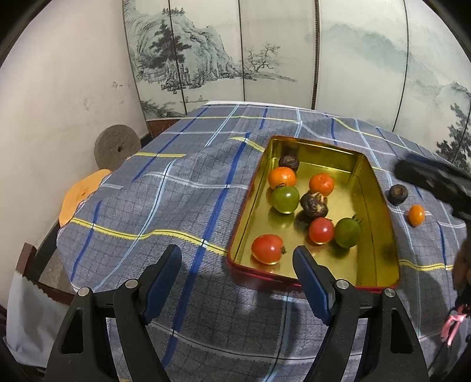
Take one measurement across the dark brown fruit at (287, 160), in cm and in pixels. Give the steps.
Actual size ≈ 3.3 cm
Endpoints: (280, 158), (299, 165)
Apparent size = √((299 - 280)² + (165 - 158)²) = 20 px
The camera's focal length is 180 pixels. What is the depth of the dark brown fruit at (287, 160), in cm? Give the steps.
Depth = focal length × actual size / apparent size = 180 × 3.3 / 20 = 29.7 cm
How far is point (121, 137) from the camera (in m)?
1.241
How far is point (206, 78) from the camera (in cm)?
104.8
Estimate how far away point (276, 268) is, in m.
0.183
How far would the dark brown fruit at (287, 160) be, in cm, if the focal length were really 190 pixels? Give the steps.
Depth = focal length × actual size / apparent size = 190 × 3.3 / 20 = 31.4 cm
